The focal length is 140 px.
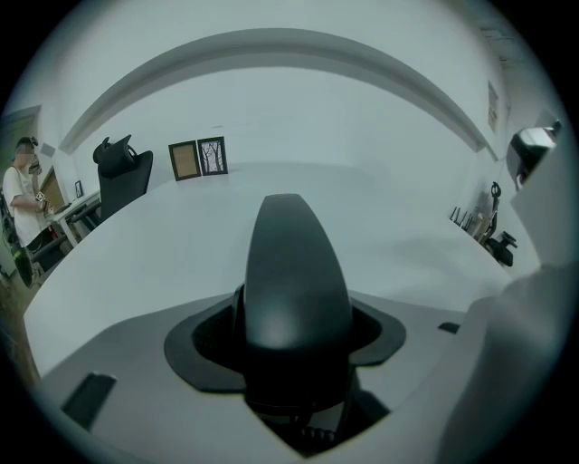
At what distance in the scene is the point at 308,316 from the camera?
0.069m

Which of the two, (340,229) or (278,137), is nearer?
(340,229)

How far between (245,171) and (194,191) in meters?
0.256

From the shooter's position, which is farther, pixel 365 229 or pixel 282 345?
pixel 365 229

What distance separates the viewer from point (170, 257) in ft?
0.482

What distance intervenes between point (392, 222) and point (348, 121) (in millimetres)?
763

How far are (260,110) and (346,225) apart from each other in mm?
796

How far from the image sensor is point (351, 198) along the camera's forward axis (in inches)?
13.61

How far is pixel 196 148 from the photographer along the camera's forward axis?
0.442 meters

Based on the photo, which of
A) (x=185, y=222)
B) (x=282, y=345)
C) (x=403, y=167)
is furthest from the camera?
(x=403, y=167)

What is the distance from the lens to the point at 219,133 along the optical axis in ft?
2.120

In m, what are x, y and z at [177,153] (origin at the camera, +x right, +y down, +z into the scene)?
(-0.440, -0.305, 0.409)

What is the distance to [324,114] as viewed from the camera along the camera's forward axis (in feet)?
2.065

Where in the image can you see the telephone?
(295, 272)

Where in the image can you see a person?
[19,194]

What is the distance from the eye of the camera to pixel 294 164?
0.710m

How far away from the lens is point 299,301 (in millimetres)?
74

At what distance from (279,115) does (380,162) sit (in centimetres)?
73.4

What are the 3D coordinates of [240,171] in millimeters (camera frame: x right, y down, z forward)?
(-212, -257, 550)
